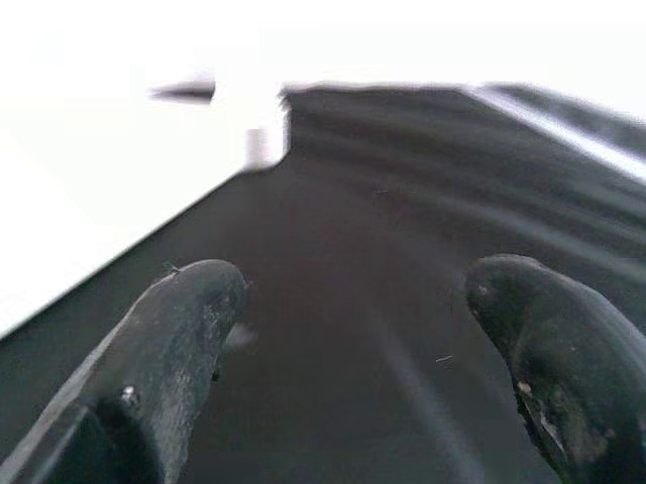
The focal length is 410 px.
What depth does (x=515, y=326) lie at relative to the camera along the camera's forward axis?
8.0 cm

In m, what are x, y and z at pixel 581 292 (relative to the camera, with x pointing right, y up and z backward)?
(0.046, -0.010, -0.072)

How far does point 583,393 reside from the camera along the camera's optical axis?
0.062m

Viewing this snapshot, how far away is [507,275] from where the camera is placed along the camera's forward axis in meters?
0.087

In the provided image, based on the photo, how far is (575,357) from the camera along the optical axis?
0.213 feet

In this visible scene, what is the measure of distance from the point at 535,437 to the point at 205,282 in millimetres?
69

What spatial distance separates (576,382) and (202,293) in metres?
0.066

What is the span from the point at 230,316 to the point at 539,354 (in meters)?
0.061

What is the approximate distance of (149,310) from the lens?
0.070 m

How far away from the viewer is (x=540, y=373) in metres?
0.071

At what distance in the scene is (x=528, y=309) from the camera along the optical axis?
3.04 inches

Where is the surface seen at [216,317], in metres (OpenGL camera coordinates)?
(-0.021, -0.016, -0.082)

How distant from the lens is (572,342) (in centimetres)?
6.6

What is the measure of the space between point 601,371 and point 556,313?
1.2 centimetres

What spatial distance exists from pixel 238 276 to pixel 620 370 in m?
0.073

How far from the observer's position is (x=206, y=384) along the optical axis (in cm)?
7.7

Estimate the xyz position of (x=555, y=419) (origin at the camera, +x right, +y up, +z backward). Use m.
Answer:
(0.039, -0.031, -0.068)
